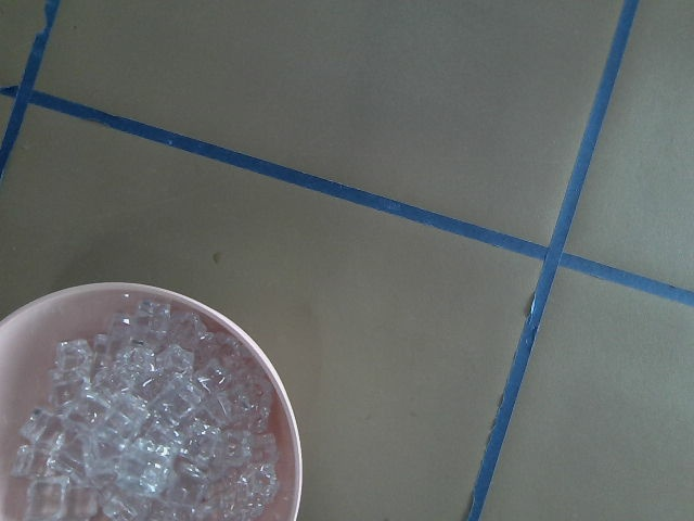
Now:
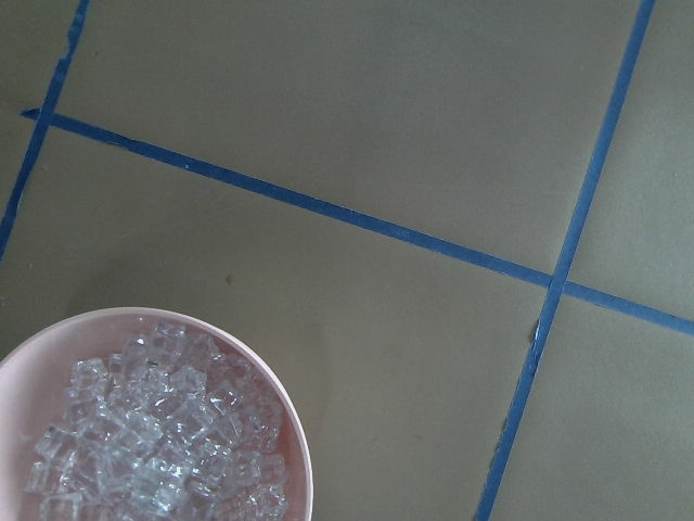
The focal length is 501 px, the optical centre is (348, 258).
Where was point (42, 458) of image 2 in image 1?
[28, 441]
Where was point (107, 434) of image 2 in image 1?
[94, 415]
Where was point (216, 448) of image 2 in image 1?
[205, 428]
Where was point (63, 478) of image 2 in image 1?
[50, 461]
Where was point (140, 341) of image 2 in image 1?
[125, 321]
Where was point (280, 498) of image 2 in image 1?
[271, 478]
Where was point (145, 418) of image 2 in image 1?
[132, 399]
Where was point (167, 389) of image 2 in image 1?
[154, 368]
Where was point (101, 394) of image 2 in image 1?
[87, 375]
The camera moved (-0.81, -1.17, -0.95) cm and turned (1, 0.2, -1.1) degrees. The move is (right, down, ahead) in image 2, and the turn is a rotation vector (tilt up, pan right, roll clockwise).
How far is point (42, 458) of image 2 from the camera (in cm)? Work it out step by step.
In image 1: (28, 441)
Lens distortion: small
Corrected for the turn = (28, 441) rotated by (-1, -0.2, 1.1) degrees = (20, 445)
Parallax in x = 20 − 42 = -22 px
Pixels from centre = 20 − 348 = -328 px
Depth = (focal length × move right − pixels from centre × move ahead) ÷ parallax = (501 × (-0.81) − (-328) × (-0.95)) ÷ (-22) = (-405.81 − 311.6) ÷ (-22) = -717.41 ÷ (-22) = 32.6 cm
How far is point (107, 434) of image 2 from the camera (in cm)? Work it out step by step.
In image 1: (94, 415)
Lens distortion: small
Corrected for the turn = (94, 415) rotated by (-1, -0.2, 1.1) degrees = (87, 420)
Parallax in x = 87 − 107 = -20 px
Pixels from centre = 87 − 348 = -261 px
Depth = (focal length × move right − pixels from centre × move ahead) ÷ parallax = (501 × (-0.81) − (-261) × (-0.95)) ÷ (-20) = (-405.81 − 247.95) ÷ (-20) = -653.76 ÷ (-20) = 32.7 cm
